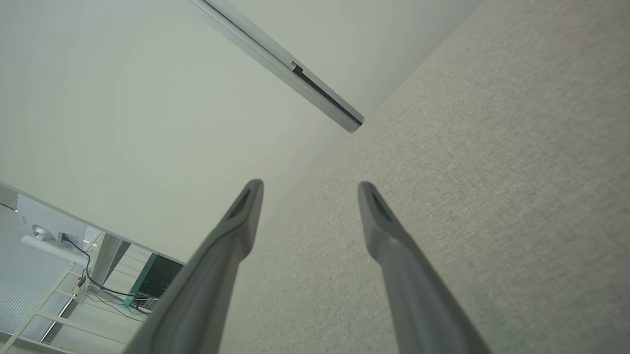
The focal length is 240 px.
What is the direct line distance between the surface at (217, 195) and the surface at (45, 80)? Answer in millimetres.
about 593 millimetres

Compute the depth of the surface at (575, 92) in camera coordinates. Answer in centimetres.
about 15.6 centimetres

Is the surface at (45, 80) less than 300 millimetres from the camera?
no

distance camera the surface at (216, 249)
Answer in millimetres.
about 71 millimetres

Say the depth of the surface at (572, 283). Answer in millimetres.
about 114 millimetres

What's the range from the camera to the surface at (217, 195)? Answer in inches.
about 34.7 inches

